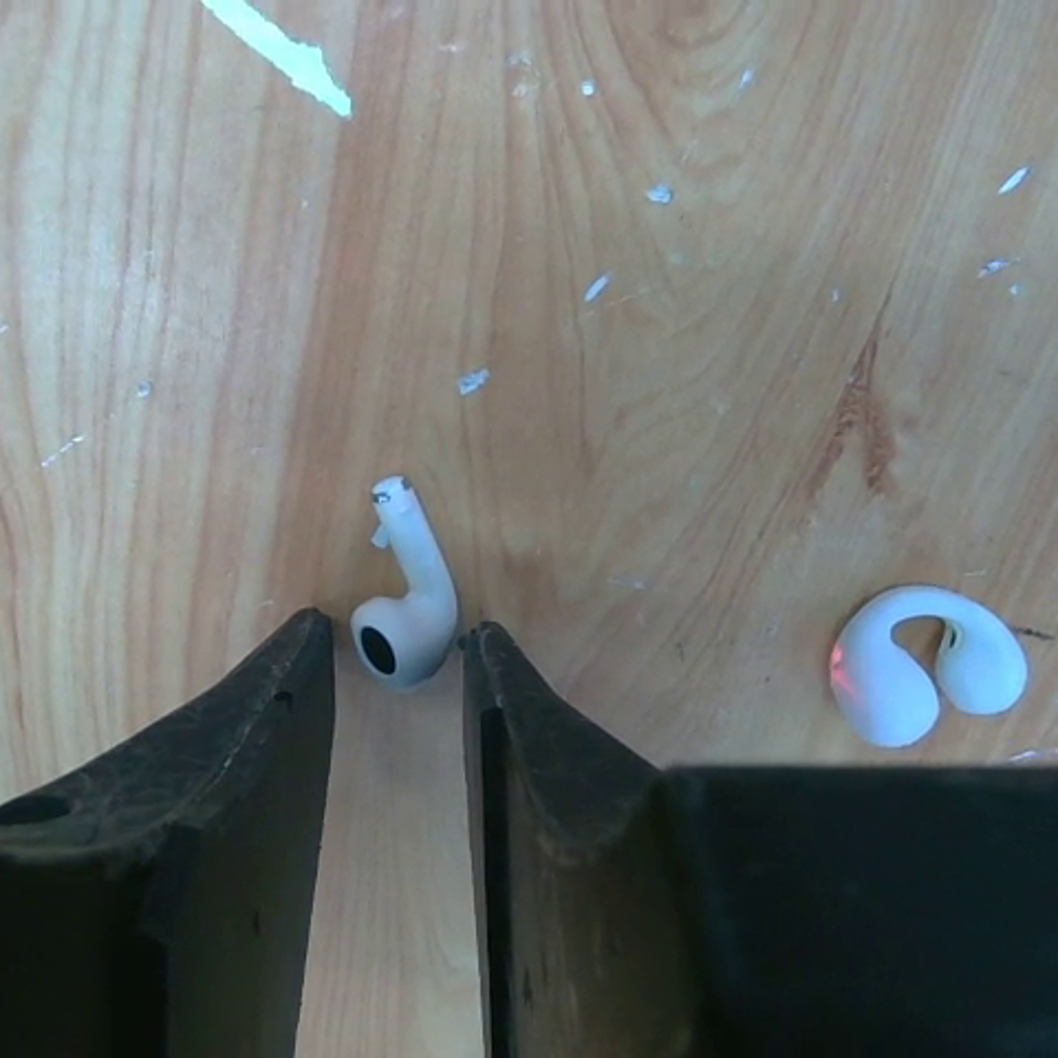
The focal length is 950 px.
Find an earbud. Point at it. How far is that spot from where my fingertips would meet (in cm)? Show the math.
Where the fingertips would meet: pixel (395, 638), depth: about 14.9 cm
Earbud: pixel (880, 682), depth: about 14.0 cm
Ahead = object depth - fingertip depth = 14.0 - 14.9 = -0.9 cm
Right of the fingertips: about 7.2 cm
Down from the fingertips: about 0.6 cm
Distance = sqrt(ahead^2 + right^2 + down^2) = sqrt((-0.9)^2 + 7.2^2 + 0.6^2) = 7.3 cm
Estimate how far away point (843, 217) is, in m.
0.12
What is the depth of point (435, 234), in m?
0.13
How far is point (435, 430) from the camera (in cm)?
13.7
